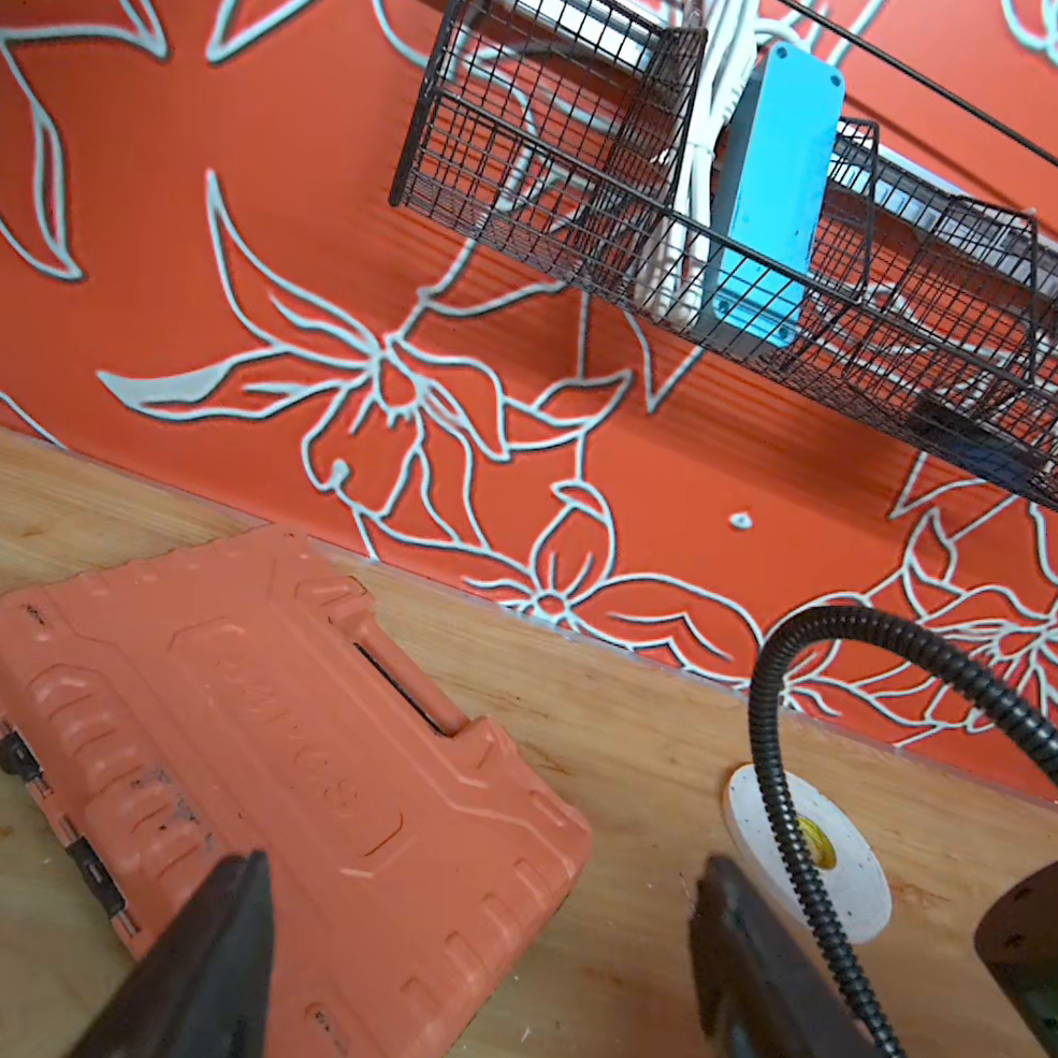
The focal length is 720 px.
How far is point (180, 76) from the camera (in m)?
0.456
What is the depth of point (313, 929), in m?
0.273
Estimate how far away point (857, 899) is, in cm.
48.4
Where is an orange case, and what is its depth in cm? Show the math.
Pixel: (223, 714)
Endpoints: (115, 569), (465, 1025)
Span in the image = √((465 - 115)² + (1025 - 569)²) = 575 px
True span ≈ 26.0 cm
Depth = focal length × true span / span in the image = 720 × 26.0 / 575 = 32.6 cm
